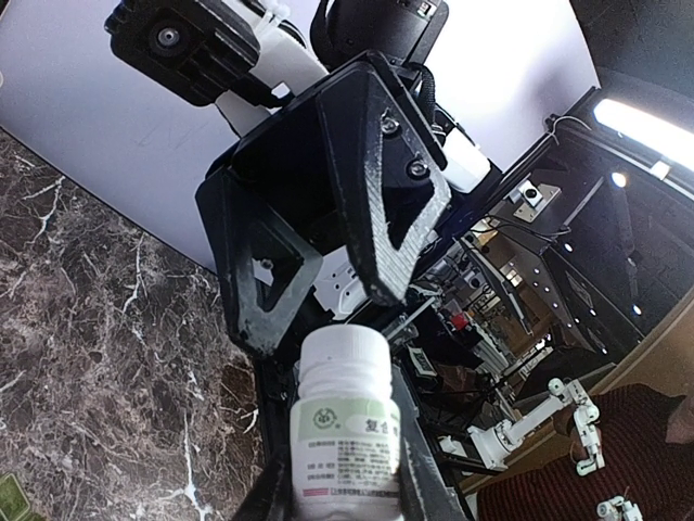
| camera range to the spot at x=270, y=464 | 8 cm |
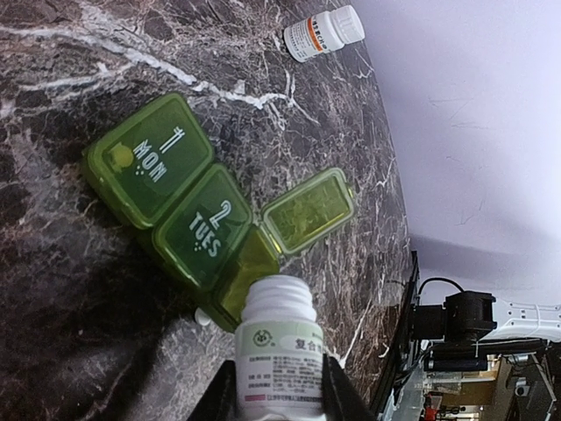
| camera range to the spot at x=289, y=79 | 21 cm |
